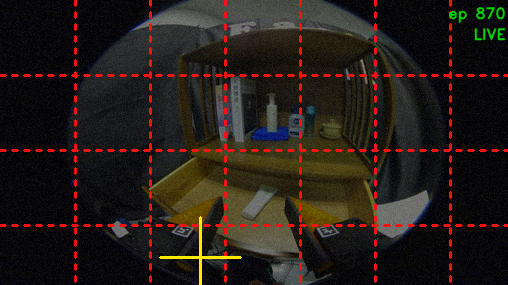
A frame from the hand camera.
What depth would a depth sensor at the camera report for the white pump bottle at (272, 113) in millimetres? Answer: approximately 489 millimeters
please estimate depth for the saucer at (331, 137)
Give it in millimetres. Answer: approximately 442 millimeters
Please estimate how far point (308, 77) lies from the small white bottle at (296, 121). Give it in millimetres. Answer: approximately 256 millimeters
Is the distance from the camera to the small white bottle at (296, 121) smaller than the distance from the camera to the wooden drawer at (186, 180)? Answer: no
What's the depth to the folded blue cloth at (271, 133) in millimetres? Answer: approximately 465 millimeters
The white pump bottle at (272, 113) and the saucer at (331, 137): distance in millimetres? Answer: approximately 257 millimeters
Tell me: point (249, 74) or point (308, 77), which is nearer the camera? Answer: point (308, 77)
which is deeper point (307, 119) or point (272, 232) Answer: point (307, 119)
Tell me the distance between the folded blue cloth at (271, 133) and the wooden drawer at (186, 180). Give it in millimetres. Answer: approximately 340 millimeters
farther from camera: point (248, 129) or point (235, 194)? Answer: point (248, 129)
